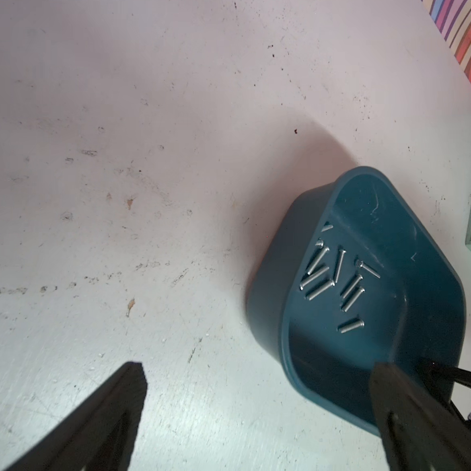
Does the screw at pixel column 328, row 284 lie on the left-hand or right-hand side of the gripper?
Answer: right
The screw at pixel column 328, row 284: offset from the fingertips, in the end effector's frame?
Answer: right 7.2 cm; down 8.0 cm; forward 15.0 cm
